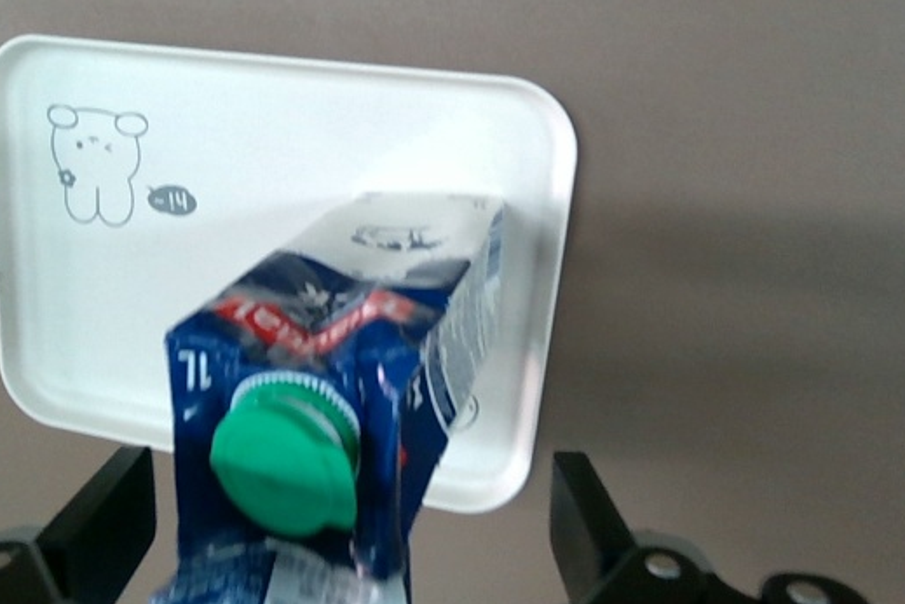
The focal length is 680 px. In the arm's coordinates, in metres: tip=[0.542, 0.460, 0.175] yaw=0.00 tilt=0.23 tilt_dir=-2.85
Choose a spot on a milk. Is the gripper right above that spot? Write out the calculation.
Milk: pixel (347, 360)
Where the gripper would land: (359, 468)
Gap right in the image ≈ 0.001 m
Gap up in the image ≈ 0.031 m
Image right, in the arm's axes = (cos(yaw), sin(yaw)) = (cos(0.00), sin(0.00)) = (1.000, 0.000)
Image up, in the arm's axes = (-sin(yaw), cos(yaw)) = (0.000, 1.000)
Move = gap right * image right + gap up * image up = 0.001 * (1.000, 0.000) + 0.031 * (0.000, 1.000) = (0.001, 0.031) m
New position = tip + move = (0.542, 0.460) + (0.001, 0.031) = (0.543, 0.491) m
Length of the move = sqrt(0.001^2 + 0.031^2) = 0.031 m
Lined up (within 0.02 m)? 0.031 >= 0.02, so no
